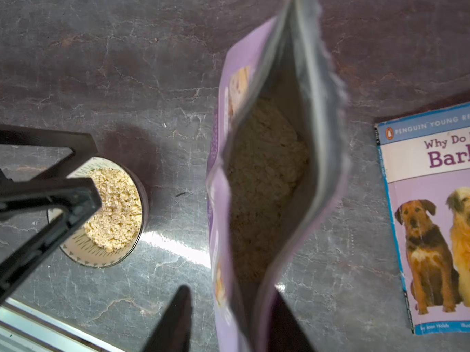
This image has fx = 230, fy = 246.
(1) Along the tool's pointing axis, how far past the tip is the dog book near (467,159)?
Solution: Roughly 158 mm ahead of the tips.
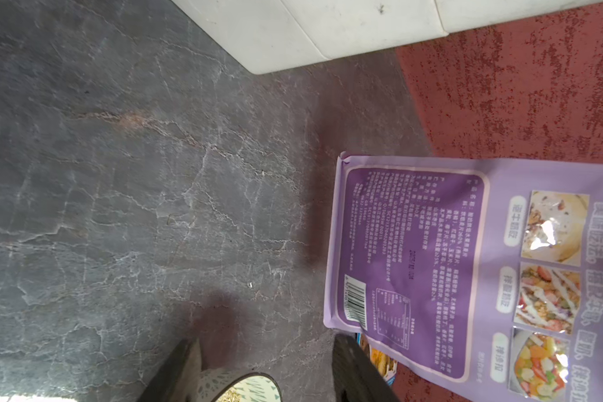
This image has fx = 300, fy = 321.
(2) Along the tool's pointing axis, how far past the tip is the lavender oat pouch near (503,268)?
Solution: Roughly 91 mm ahead of the tips.
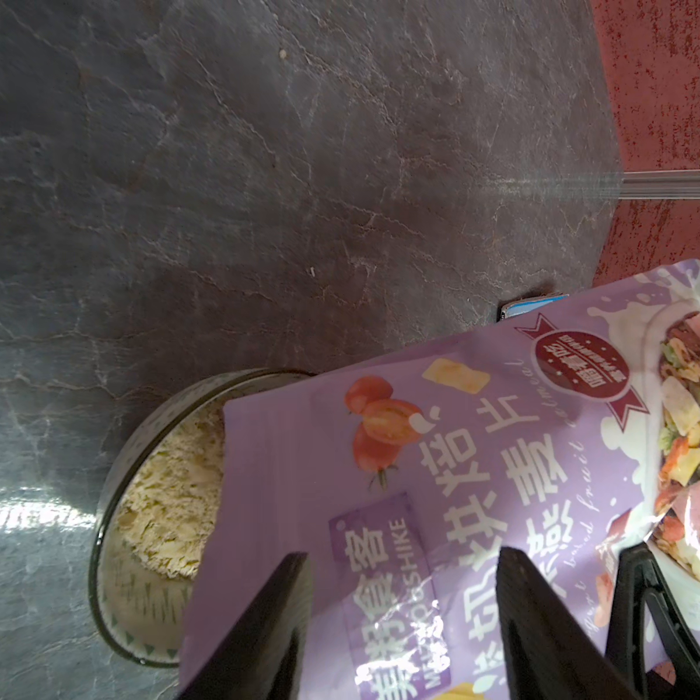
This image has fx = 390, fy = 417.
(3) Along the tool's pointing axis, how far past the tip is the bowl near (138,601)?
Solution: Roughly 30 mm ahead of the tips.
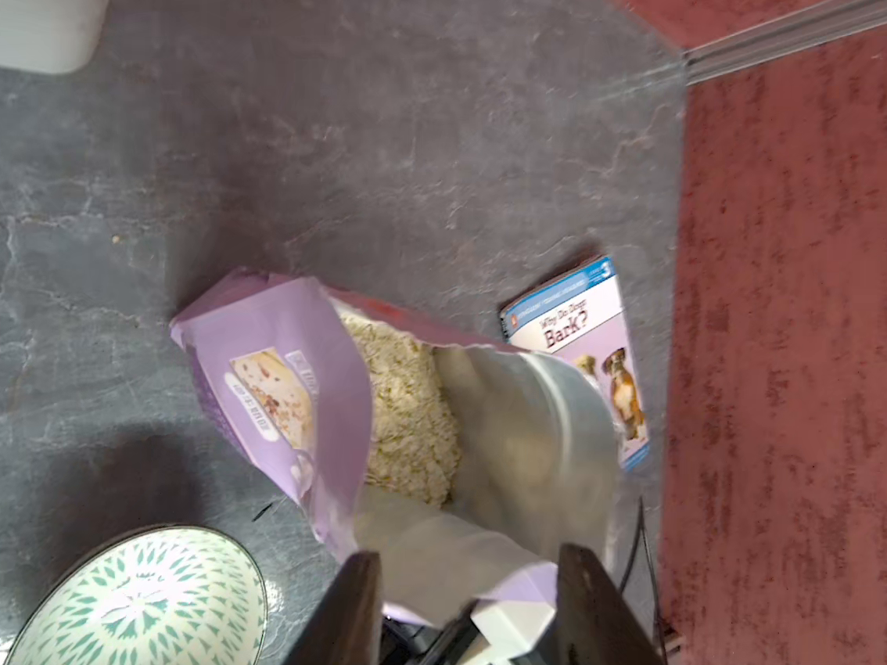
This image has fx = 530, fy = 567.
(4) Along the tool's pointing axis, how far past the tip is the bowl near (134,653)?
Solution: Roughly 113 mm ahead of the tips.
